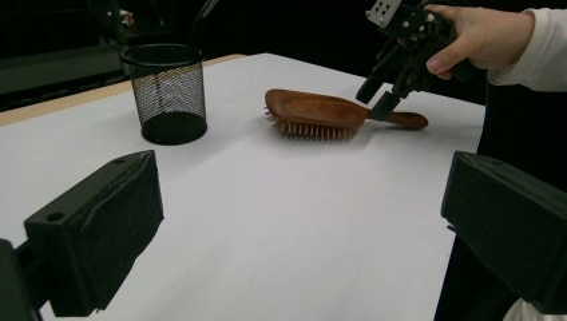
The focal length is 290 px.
Give me the direct distance from point (424, 262) to point (264, 209).
a: 27.3cm b: 51.8cm c: 14.4cm
c
Work out how far point (133, 119) is from point (138, 218).
a: 36.8cm b: 10.7cm c: 19.8cm
a
What is the direct line distance between point (356, 149) and point (427, 213)?
a: 27.1cm b: 130.1cm c: 59.4cm d: 12.4cm
d
Say the depth of point (133, 119).
a: 66.0cm b: 40.0cm
b
Find the distance between point (264, 209) and the camera.
a: 17.9cm b: 27.5cm
b
